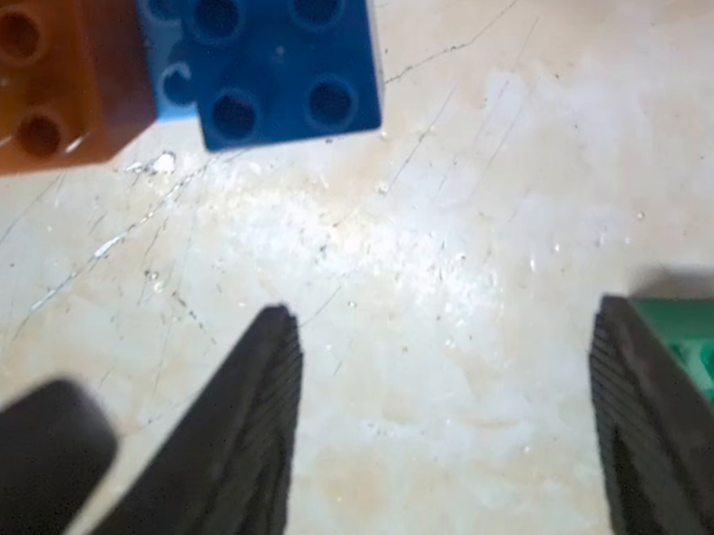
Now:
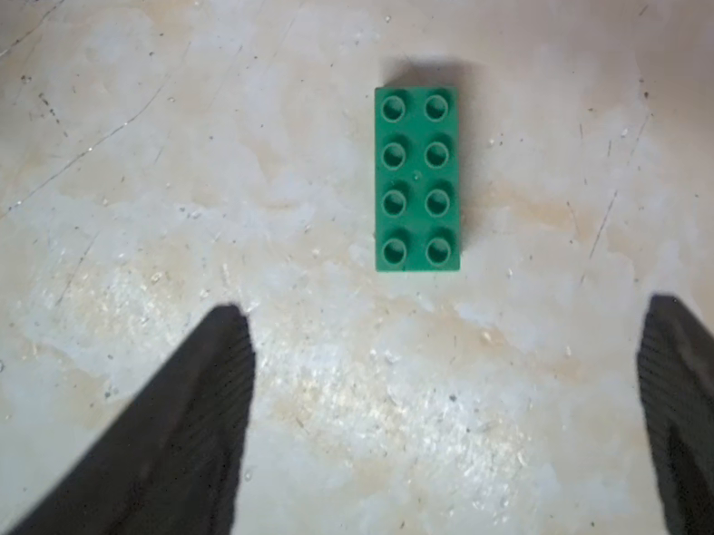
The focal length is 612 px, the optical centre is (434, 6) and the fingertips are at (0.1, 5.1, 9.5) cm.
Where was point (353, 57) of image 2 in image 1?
[591, 262]
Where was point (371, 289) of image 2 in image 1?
[596, 508]
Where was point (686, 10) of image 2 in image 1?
out of view
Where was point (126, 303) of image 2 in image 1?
[303, 522]
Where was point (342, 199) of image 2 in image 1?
[567, 417]
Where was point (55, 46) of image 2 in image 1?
[188, 235]
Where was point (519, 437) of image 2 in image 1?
out of view
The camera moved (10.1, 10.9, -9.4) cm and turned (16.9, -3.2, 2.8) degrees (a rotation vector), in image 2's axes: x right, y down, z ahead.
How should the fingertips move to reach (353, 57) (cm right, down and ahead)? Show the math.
Match in image 1: (591, 262)
Lens distortion: small
Corrected for the turn = (591, 262) rotated by (-16.9, 3.2, -2.8) degrees = (684, 509)
Disparity in y = 509 - 57 = 452 px
Pixels from centre = 509 - 6 = 503 px
Depth = (focal length * move down - pixels from centre * move ahead) / disparity = (612 * 10.9 - 503 * (-9.4)) / 452 = (6670.8 - (-4728.2)) / 452 = 11399 / 452 = 25.2 cm
Right of the camera = (x - centre x) * depth / focal length = (353 - 434) * 25.2 / 612 = -3.3 cm
Down from the camera = (y - centre y) * depth / focal length = (57 - 6) * 25.2 / 612 = 2.1 cm
From the fingertips = (right, down, depth) - fingertips = (-3.3, 2.1, 25.2) - (0.1, 5.1, 9.5) = (-3.4, -3.0, 15.7) cm
Between the fingers? no
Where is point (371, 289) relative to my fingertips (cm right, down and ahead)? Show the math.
Match in image 1: (596, 508)
Lens distortion: small
Corrected for the turn = (596, 508) rotated by (-16.9, 3.2, -2.8) degrees = (746, 927)
Disparity in y = 927 - 289 = 638 px
Pixels from centre = 927 - 6 = 921 px
Depth = (focal length * move down - pixels from centre * move ahead) / disparity = (612 * 10.9 - 921 * (-9.4)) / 638 = (6670.8 - (-8657.4)) / 638 = 15328.2 / 638 = 24.0 cm
Right of the camera ~ -2.5 cm
Down from the camera ~ 10.4 cm
From the fingertips = (right, down, depth) - fingertips = (-2.5, 10.4, 24.0) - (0.1, 5.1, 9.5) = (-2.6, 5.3, 14.5) cm
Between the fingers? no
